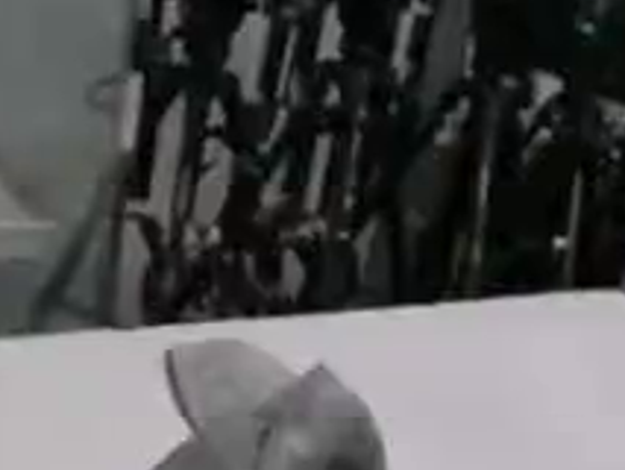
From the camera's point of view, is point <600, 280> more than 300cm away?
no
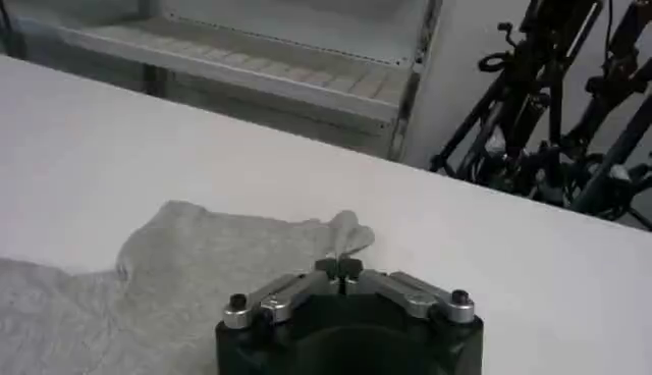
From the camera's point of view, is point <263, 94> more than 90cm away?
yes
